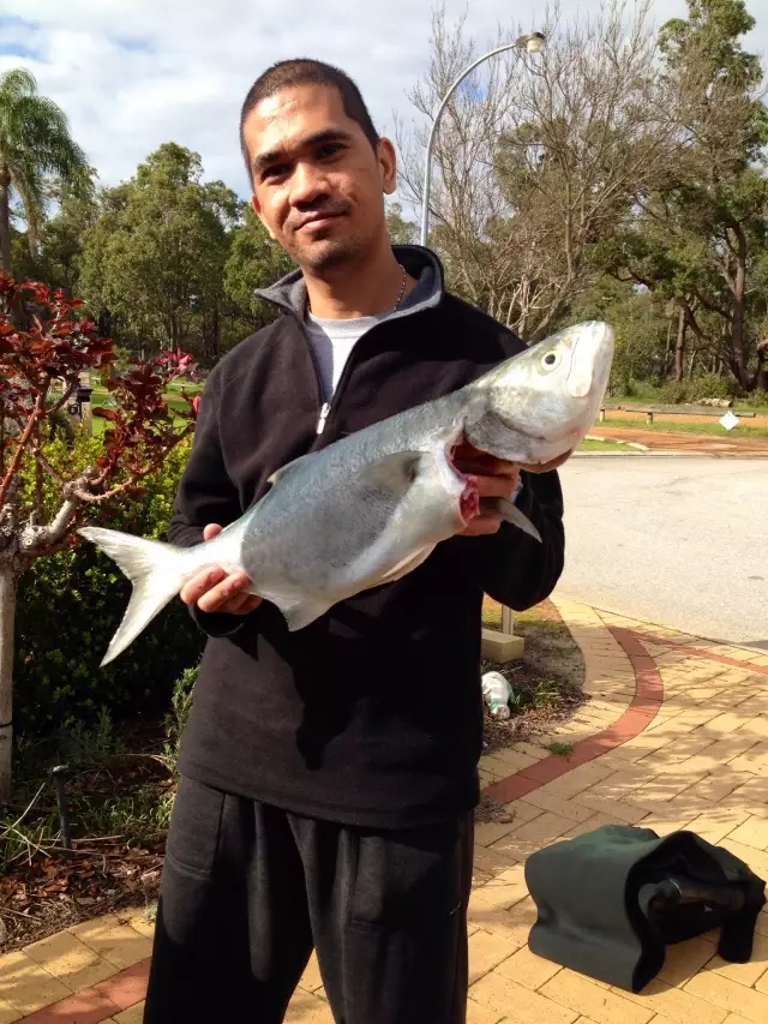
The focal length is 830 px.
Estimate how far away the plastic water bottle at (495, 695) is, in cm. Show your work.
Endpoints: (494, 671), (500, 720)
True span ~ 32.4 cm
Apparent span = sqrt((500 - 494)**2 + (720 - 671)**2) = 49 px
Depth = focal length * true span / apparent span = 830 * 32.4 / 49 = 548.8 cm
